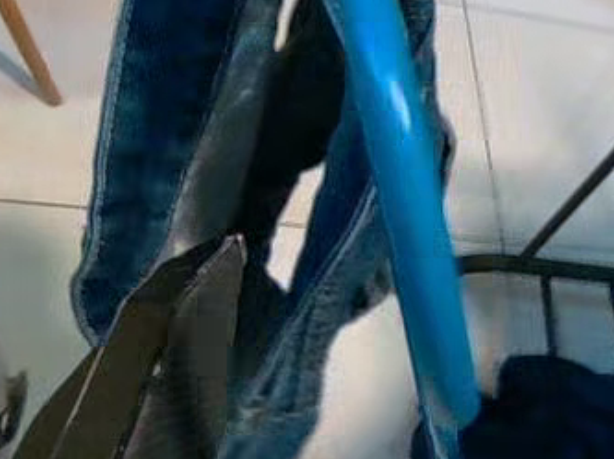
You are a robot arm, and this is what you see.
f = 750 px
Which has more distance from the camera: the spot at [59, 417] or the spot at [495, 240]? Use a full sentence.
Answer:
Of the pair the spot at [495, 240] and the spot at [59, 417], the one farther out is the spot at [495, 240].
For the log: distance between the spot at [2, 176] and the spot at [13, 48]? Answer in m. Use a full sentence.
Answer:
The actual distance between the spot at [2, 176] and the spot at [13, 48] is close to 0.22 meters.
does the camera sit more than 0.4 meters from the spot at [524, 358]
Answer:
yes
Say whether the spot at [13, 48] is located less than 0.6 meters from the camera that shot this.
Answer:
no
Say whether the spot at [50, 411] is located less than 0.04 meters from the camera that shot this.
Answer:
no
